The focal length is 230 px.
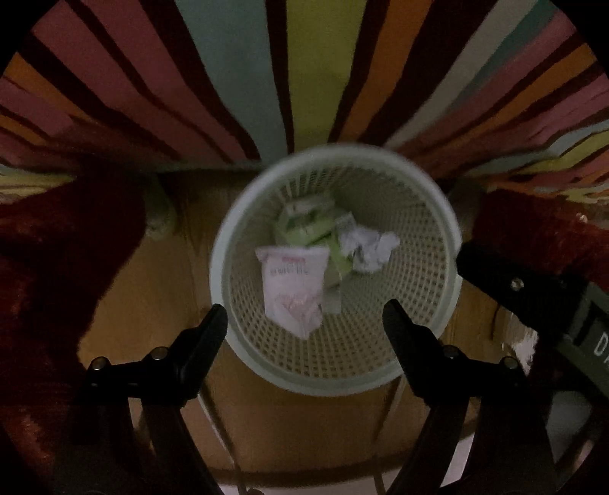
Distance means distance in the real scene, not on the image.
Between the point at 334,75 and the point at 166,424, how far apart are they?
0.15 metres

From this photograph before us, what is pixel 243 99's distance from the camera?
0.11m

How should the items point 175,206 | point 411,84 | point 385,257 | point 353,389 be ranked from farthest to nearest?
point 175,206
point 385,257
point 353,389
point 411,84

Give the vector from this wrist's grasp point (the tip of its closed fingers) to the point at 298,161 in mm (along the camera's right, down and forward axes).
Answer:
(-5, -102, 45)

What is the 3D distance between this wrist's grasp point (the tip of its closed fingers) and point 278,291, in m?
0.13

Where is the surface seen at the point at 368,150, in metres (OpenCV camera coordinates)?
(0.054, -0.082, 0.181)

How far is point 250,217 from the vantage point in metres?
0.20

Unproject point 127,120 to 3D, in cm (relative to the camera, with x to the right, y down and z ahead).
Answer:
(-11.7, -8.4, 10.3)

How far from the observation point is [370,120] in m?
0.14

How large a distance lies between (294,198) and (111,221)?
0.737ft

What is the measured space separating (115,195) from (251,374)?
43.5 cm

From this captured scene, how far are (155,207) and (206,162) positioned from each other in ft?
0.53

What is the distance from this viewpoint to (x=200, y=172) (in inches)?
15.17

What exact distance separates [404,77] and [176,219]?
422 millimetres

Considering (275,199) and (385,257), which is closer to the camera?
(275,199)

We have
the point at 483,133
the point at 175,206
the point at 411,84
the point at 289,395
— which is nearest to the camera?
the point at 411,84

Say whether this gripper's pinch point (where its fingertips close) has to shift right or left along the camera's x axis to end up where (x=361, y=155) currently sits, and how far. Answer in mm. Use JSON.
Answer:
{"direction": "right", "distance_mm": 48}

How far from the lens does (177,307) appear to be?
419mm

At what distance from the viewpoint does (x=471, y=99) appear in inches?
3.54

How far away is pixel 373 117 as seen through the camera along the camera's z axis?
137 mm

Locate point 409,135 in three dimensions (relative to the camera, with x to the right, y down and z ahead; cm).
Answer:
(8.5, -9.0, 15.9)

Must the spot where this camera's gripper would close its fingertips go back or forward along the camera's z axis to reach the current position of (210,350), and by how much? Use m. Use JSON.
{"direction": "back", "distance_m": 0.043}

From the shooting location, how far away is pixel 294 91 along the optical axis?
0.11m

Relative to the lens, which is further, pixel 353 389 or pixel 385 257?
pixel 385 257

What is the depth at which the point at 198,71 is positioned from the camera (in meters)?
0.08

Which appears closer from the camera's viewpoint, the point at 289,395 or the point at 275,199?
the point at 275,199

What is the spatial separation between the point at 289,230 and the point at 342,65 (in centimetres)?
26.4
